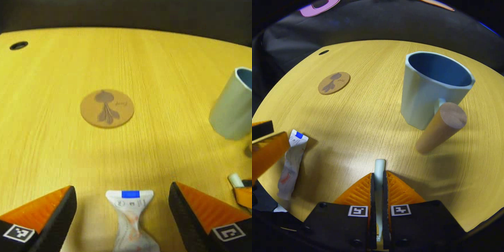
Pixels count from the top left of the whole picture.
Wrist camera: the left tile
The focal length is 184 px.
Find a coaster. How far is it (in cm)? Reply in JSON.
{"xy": [107, 108], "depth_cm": 27.7}
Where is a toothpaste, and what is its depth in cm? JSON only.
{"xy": [133, 240], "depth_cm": 13.4}
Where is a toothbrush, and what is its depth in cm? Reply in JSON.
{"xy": [234, 180], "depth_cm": 19.1}
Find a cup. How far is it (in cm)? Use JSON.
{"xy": [243, 102], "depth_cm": 20.1}
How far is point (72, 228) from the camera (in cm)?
15.4
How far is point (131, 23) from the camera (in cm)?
52.2
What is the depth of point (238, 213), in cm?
8.3
